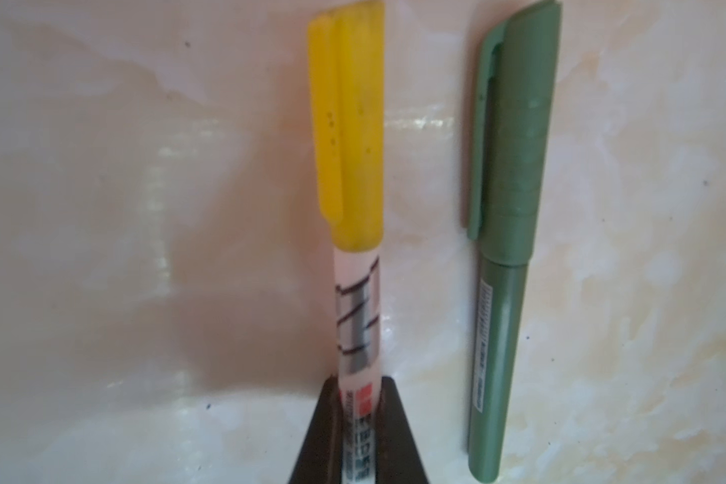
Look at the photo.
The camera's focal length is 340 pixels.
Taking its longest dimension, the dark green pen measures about 12.5 centimetres.
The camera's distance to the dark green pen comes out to 7.3 centimetres.
